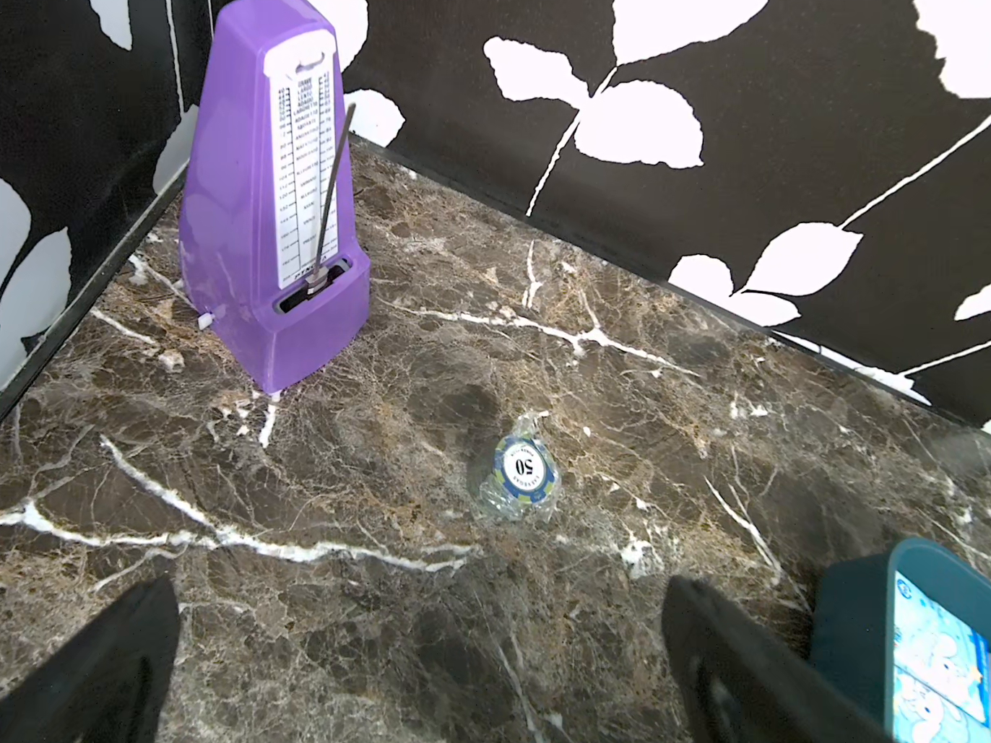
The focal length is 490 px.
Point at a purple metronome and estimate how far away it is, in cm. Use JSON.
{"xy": [273, 195], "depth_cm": 22.4}
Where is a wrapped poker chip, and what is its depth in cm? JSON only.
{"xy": [522, 469], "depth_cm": 28.9}
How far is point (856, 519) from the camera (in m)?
0.407
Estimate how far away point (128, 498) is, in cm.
27.1
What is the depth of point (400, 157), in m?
0.455
